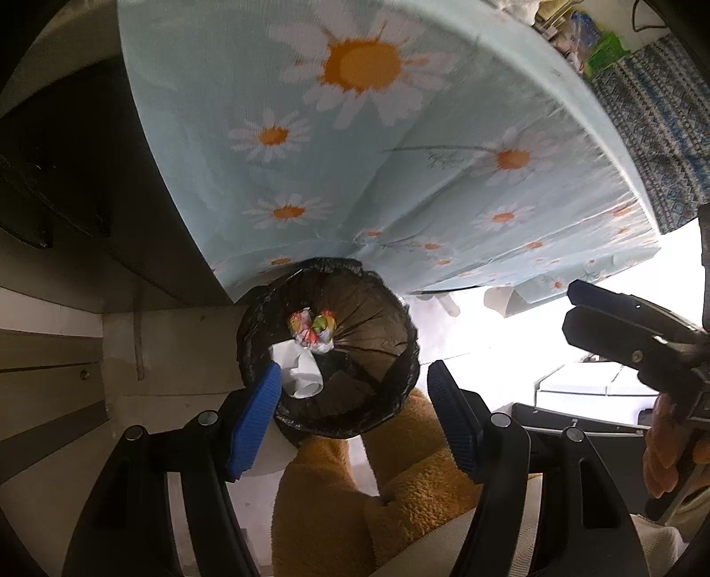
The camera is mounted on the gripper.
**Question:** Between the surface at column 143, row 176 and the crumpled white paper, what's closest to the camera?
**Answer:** The surface at column 143, row 176

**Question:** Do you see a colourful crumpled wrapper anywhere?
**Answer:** Yes

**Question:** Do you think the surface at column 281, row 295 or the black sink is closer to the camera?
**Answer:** I can't see the black sink here.

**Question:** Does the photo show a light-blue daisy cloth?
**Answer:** Yes

